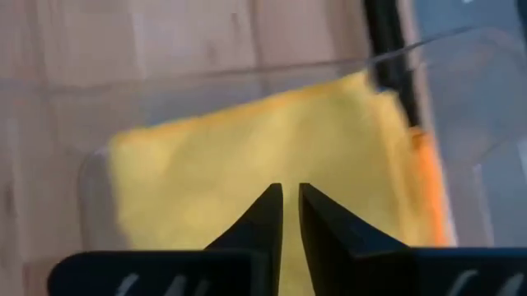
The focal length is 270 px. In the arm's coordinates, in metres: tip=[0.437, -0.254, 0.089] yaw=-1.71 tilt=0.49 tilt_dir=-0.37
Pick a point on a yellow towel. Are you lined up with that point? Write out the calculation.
Yellow towel: pixel (248, 165)
Going straight down, the gripper lands at: (264, 188)
Error right in the picture ≈ -0.014 m
Error up in the picture ≈ 0.015 m
Picture right, in the arm's axes = (cos(yaw), sin(yaw)) = (cos(-1.71), sin(-1.71)) = (-0.139, -0.990)
Picture up, in the arm's axes = (-sin(yaw), cos(yaw)) = (0.990, -0.139)
Move = error right × picture right + error up × picture up = -0.014 × (-0.139, -0.990) + 0.015 × (0.990, -0.139) = (0.017, 0.012) m
New position = tip + move = (0.437, -0.254) + (0.017, 0.012) = (0.454, -0.242) m
Length of the move = √(0.017² + 0.012²) = 0.021 m
Lined up (within 0.02 m)? 0.021 ≥ 0.02, so no
